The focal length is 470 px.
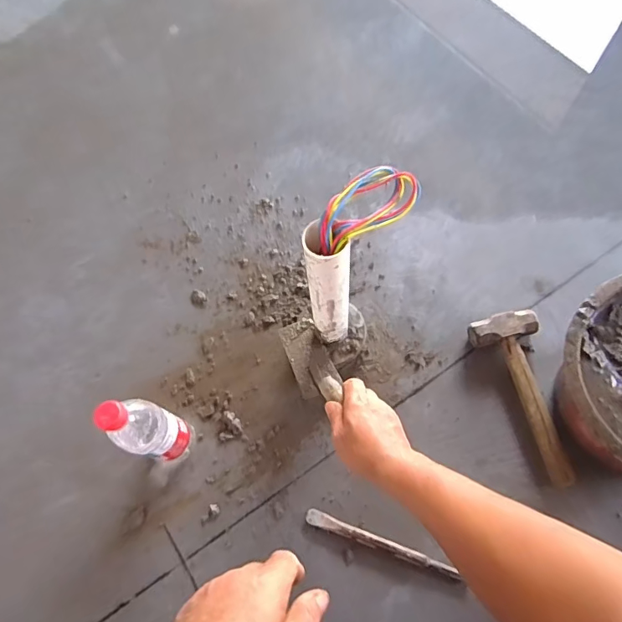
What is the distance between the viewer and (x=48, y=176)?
0.910 m

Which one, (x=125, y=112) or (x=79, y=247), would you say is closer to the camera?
(x=79, y=247)

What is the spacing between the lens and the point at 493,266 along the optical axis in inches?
31.51

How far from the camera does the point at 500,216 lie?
0.836 meters

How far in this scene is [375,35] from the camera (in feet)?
3.404

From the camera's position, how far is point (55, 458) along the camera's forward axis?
28.01 inches

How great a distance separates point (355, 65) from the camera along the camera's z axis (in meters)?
1.026

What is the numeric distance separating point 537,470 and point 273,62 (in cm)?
94.6

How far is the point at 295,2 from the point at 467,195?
2.091 ft

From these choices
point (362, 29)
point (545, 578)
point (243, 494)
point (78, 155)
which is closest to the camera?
point (545, 578)

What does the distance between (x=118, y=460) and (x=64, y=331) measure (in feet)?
0.839

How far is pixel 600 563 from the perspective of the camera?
31.9 centimetres

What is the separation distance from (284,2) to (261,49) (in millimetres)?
146

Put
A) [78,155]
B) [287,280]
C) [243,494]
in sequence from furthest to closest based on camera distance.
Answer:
1. [78,155]
2. [287,280]
3. [243,494]

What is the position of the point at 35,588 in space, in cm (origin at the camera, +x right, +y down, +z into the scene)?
(-37.8, 38.2, 64.3)

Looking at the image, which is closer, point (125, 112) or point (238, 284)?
point (238, 284)

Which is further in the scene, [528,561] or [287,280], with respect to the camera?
[287,280]

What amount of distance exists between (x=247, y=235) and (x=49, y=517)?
539 mm

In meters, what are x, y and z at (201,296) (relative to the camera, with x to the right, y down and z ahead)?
(-0.188, -0.024, 0.812)

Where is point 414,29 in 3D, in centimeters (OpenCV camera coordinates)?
(22.6, -61.1, 103.7)

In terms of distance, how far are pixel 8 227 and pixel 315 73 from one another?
69.0 cm

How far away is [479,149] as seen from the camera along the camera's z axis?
2.970ft

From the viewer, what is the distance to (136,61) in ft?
3.390
